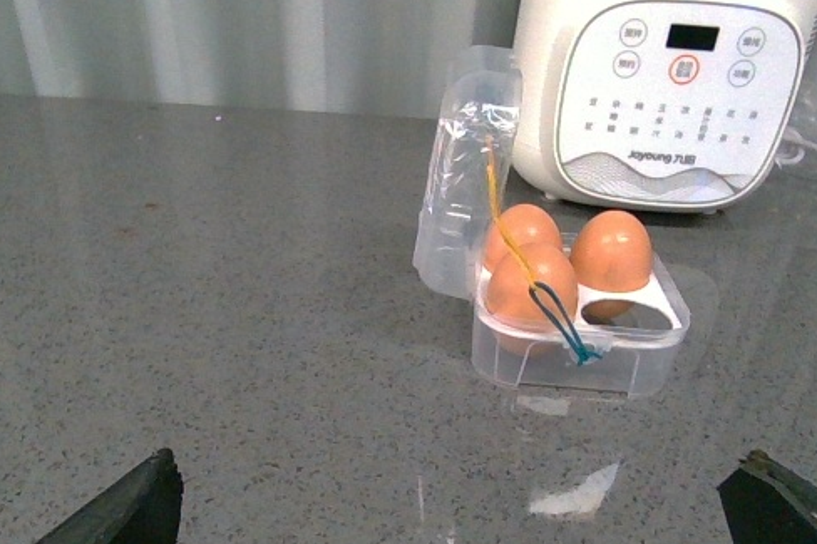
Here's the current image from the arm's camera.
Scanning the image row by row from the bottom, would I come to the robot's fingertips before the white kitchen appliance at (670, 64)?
Yes

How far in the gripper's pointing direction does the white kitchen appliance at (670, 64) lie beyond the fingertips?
About 384 millimeters

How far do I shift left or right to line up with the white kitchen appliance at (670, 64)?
Right by 172 millimeters

